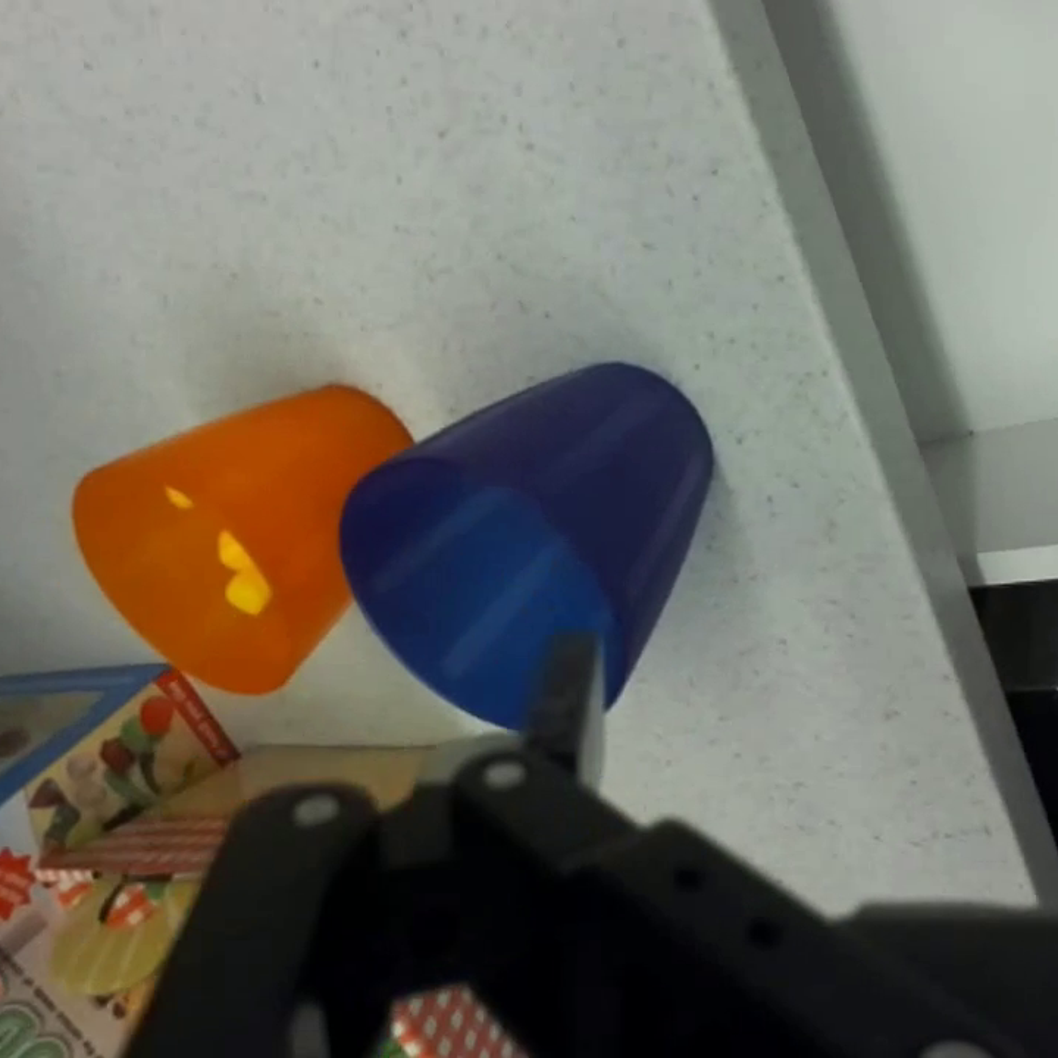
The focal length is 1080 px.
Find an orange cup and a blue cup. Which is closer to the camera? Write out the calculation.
Orange cup: at (218, 600), depth ≈ 33.0 cm
Blue cup: at (544, 487), depth ≈ 22.0 cm
Compare the depths: 22.0 < 33.0
Closer to the camera: blue cup
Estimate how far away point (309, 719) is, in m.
0.46
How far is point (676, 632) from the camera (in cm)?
33.6
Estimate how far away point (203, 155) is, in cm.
31.0
